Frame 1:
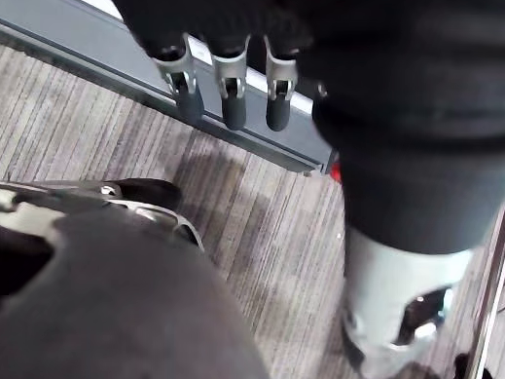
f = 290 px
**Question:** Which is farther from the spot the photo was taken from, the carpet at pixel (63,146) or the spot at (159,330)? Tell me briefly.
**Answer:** The carpet at pixel (63,146) is farther.

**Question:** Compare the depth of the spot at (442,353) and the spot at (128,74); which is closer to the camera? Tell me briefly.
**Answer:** The closer one is the spot at (128,74).

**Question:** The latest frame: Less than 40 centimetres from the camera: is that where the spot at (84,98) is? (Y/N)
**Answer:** N

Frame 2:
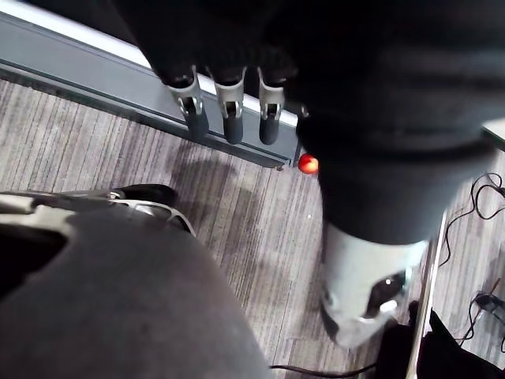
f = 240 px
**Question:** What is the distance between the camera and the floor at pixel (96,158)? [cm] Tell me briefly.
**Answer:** About 51.4 centimetres.

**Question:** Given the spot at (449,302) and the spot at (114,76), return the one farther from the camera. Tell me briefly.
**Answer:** The spot at (449,302) is more distant.

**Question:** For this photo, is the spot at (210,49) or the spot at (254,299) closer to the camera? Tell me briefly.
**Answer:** the spot at (210,49)

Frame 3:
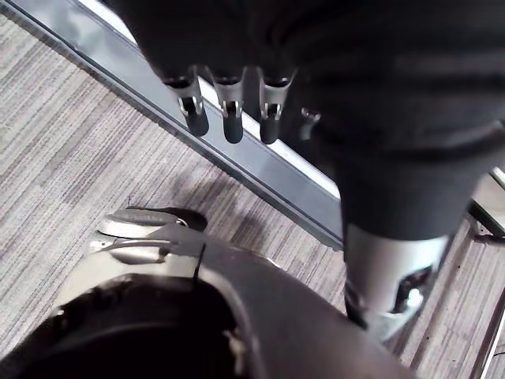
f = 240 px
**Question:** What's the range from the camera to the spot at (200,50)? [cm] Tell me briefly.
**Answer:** Roughly 8.4 centimetres.

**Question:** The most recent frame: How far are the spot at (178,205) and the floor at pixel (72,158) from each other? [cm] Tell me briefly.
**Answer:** Around 24.5 centimetres, point to point.

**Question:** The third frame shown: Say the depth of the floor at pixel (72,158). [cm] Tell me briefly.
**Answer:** 52.2 centimetres, roughly.

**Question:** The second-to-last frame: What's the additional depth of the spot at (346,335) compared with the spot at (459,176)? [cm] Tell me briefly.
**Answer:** My estimate is 3.9 centimetres.

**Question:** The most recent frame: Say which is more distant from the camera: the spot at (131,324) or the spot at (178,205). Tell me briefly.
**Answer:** It's the spot at (178,205).

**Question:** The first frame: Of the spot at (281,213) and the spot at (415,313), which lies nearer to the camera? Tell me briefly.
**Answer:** It's the spot at (415,313).

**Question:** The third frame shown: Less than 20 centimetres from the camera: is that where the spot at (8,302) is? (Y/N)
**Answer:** N

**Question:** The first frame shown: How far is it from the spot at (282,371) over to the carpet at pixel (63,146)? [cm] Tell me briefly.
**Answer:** Around 61.6 centimetres, point to point.

